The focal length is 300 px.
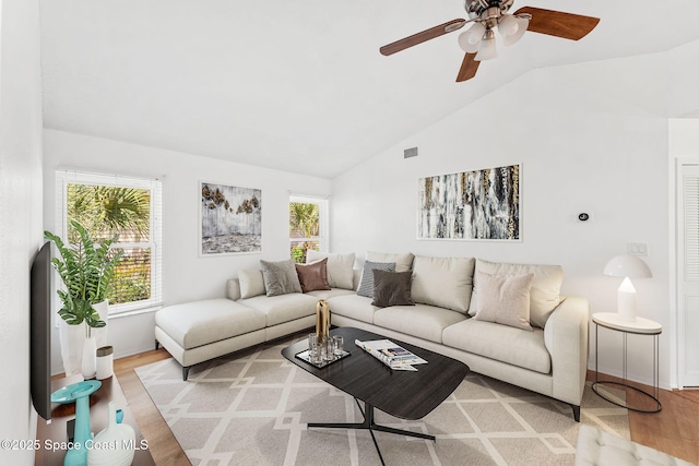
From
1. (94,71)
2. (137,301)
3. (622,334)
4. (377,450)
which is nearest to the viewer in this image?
(377,450)

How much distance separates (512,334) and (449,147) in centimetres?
238

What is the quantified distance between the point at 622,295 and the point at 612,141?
1433 millimetres

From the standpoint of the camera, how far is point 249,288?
12.5 feet

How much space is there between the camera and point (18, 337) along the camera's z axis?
28.1 inches

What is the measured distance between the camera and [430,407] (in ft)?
5.25

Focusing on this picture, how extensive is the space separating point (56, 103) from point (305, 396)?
3220mm

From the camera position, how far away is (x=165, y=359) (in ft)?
10.5

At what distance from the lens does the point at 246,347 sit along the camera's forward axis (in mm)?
3143

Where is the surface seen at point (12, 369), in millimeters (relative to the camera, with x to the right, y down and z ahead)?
(-681, 276, 610)

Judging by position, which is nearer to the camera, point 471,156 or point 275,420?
point 275,420

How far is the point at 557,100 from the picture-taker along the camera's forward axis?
3102 millimetres

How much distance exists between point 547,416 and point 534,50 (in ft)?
10.5

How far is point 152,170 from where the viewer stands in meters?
3.45

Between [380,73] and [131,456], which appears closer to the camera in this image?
[131,456]

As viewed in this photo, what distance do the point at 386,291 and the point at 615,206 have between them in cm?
236

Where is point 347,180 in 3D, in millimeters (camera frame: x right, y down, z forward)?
(-28, -899, 5176)

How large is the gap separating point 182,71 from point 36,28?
112 cm

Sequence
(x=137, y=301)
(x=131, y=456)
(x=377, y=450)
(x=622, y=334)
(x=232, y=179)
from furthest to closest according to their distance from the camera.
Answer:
(x=232, y=179) → (x=137, y=301) → (x=622, y=334) → (x=377, y=450) → (x=131, y=456)

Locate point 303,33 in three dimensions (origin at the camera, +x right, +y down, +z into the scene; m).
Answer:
(-0.35, -1.52, 2.30)

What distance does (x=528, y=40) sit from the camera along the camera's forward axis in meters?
2.78

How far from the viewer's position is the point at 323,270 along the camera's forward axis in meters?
4.45
